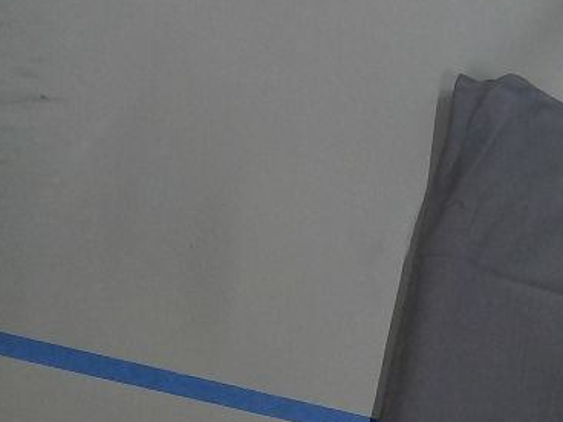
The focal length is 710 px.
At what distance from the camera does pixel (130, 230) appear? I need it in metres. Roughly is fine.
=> Close to 0.35 metres.
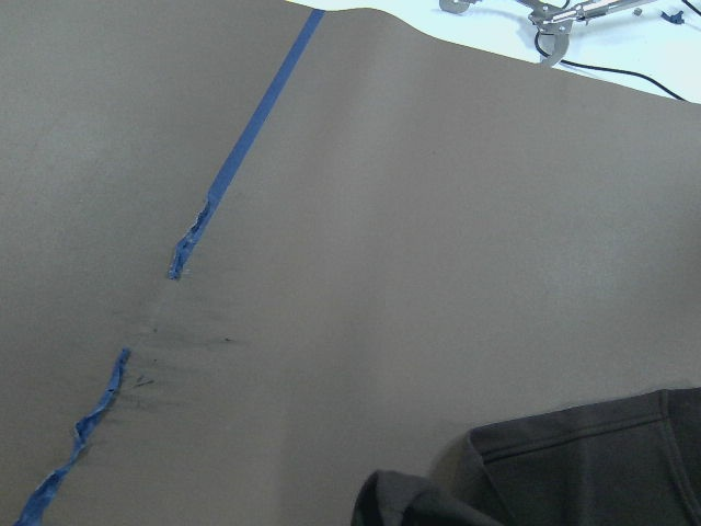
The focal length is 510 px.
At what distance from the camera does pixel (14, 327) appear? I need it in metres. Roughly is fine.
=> Close to 0.27 metres.
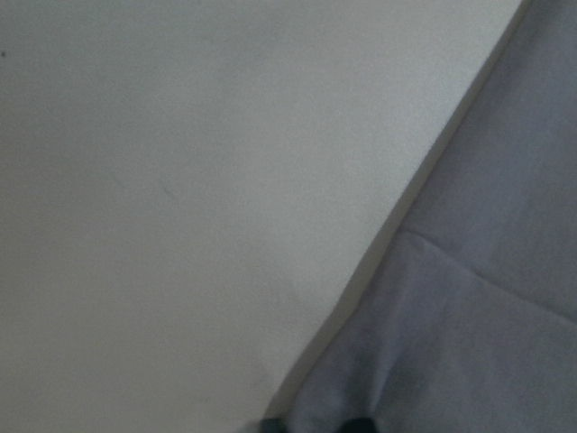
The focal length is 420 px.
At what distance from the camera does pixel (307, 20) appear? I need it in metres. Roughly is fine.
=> Close to 0.18 metres.
